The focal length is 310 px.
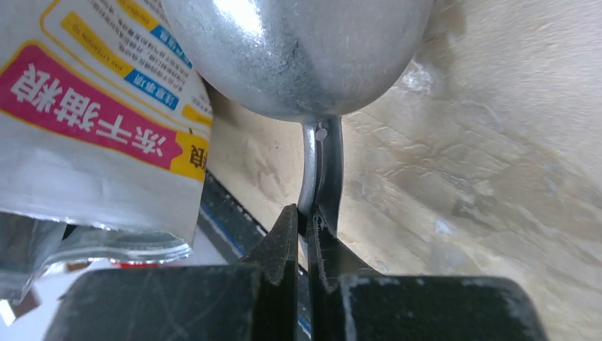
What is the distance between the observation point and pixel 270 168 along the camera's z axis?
0.242 metres

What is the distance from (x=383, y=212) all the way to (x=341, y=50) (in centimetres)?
11.2

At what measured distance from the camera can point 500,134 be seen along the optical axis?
0.379ft

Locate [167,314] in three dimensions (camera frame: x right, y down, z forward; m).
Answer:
(-0.014, 0.014, 0.030)

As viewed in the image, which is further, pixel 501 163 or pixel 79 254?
pixel 79 254

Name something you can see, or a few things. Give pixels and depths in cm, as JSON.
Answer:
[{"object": "bag", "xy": [92, 106], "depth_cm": 15.6}]

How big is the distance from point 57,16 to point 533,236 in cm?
23.4

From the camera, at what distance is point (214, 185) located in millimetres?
330

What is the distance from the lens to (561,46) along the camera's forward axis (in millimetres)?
94

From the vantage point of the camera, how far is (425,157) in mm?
142

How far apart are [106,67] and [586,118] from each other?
8.29 inches

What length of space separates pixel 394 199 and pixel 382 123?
4.1 centimetres

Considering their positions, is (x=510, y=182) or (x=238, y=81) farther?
(x=510, y=182)

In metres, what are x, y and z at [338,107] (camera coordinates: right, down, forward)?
(0.010, -0.021, 0.095)

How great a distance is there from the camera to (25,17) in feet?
0.448

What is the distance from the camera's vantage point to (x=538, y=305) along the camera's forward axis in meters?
0.128

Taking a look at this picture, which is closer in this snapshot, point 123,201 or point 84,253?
point 123,201

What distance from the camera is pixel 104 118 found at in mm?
160
